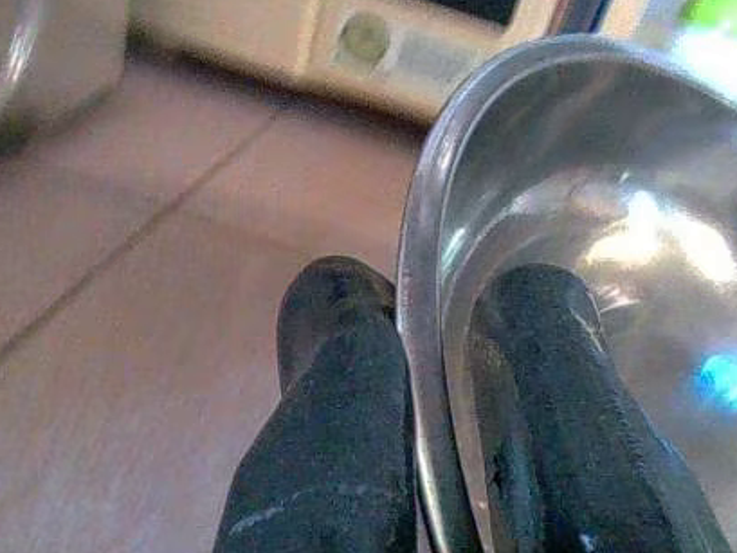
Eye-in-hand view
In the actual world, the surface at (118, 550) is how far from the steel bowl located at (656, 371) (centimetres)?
The estimated distance from the steel bowl located at (656, 371) to the surface at (118, 550) is 12.7 cm.
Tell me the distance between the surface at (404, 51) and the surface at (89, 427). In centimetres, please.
In the real scene, the surface at (404, 51) and the surface at (89, 427) are separated by 19.4 cm, point to point.
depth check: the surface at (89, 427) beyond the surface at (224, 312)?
nope
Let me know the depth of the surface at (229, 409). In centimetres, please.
The surface at (229, 409) sits 17.0 cm from the camera.
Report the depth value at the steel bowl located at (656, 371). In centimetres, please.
Measured from the camera, the steel bowl located at (656, 371) is 17.7 cm away.
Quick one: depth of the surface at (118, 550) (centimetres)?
The distance from the camera to the surface at (118, 550) comes out to 13.4 cm.
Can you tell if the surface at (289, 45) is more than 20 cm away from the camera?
yep
